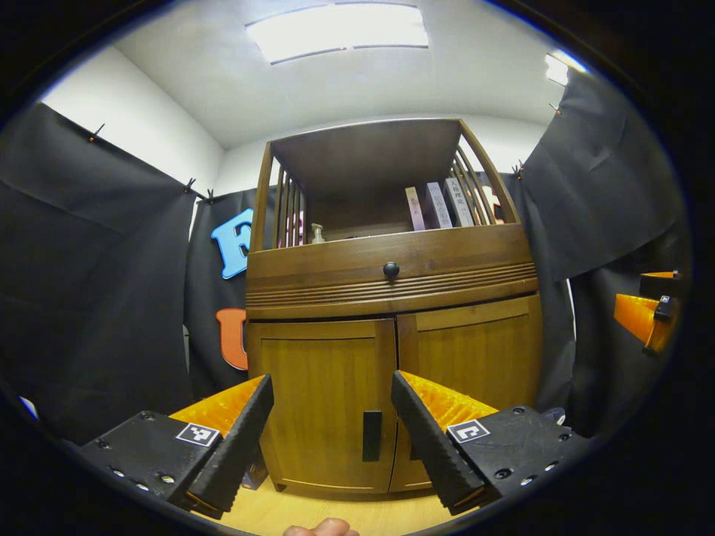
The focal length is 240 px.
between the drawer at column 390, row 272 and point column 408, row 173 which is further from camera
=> point column 408, row 173
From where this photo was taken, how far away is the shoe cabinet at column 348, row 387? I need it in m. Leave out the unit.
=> 0.337
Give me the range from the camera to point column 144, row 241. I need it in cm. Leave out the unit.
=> 63.0
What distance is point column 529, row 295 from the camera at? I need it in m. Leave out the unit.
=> 0.331
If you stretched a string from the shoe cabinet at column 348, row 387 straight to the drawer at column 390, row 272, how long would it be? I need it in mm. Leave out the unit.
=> 220
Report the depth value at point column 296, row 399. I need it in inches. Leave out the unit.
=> 13.4
